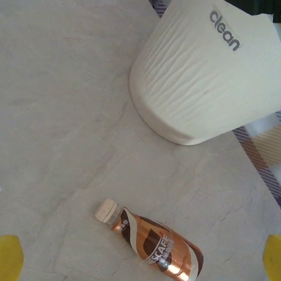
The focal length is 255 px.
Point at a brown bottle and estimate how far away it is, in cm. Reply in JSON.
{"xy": [154, 245], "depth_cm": 33.7}
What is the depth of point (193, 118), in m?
0.402
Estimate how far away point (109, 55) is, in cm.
48.8
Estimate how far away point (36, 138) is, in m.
0.357
